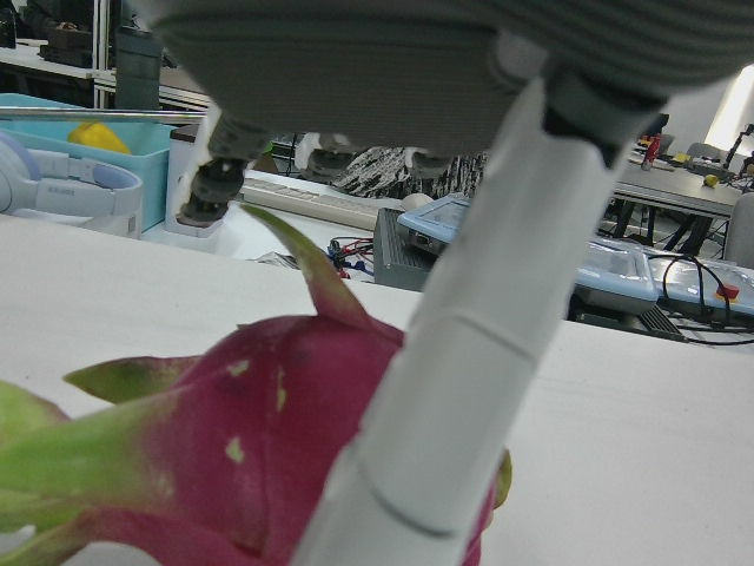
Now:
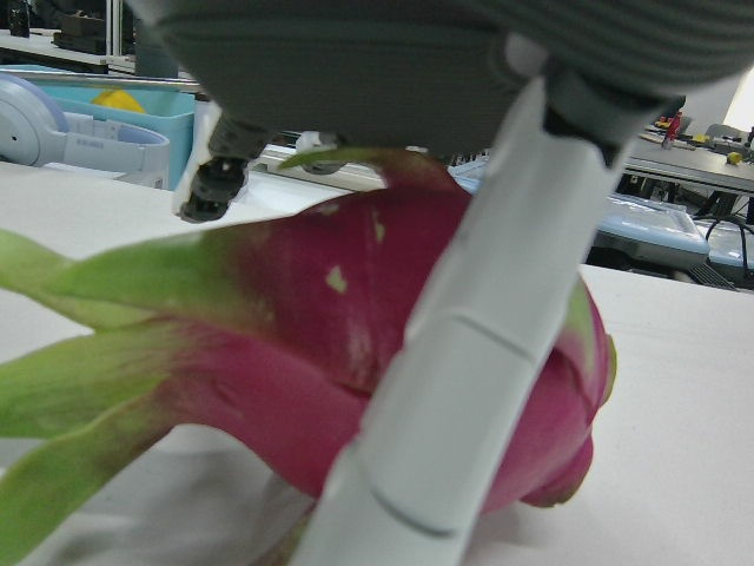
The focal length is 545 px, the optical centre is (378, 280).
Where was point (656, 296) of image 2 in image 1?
[598, 349]
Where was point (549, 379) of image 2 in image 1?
hidden
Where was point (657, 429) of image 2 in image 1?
[571, 498]
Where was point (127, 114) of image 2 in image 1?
[102, 153]
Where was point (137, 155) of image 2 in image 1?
[108, 200]
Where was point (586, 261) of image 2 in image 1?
hidden
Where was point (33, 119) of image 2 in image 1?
[5, 168]
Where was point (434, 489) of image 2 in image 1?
out of view
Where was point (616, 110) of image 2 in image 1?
on the gripper
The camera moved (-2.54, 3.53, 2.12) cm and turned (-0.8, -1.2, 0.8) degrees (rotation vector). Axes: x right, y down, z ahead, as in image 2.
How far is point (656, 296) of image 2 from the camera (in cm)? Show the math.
Match in image 1: (598, 349)
Lens distortion: small
Corrected for the turn = (598, 349) rotated by (0.8, 1.2, -0.8) degrees = (612, 339)
Shift in x = 612 − 656 = -44 px
Pixels from centre = 612 − 378 = 234 px
Depth = (focal length × move right − pixels from centre × move ahead) ÷ shift = (545 × (-2.54) − 234 × 2.12) ÷ (-44) = (-1384.3 − 496.08) ÷ (-44) = -1880.38 ÷ (-44) = 42.7 cm
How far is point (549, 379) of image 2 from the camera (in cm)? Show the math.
Match in image 1: hidden, so can't triangulate
Estimated depth ≈ 11.8 cm
